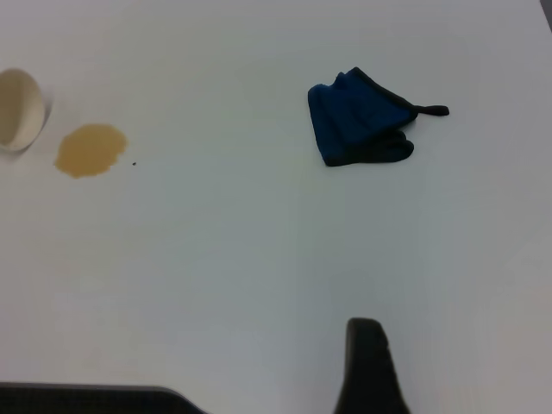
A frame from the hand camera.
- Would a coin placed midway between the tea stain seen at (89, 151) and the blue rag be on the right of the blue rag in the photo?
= no
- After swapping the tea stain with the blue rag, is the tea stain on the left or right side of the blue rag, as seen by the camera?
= right
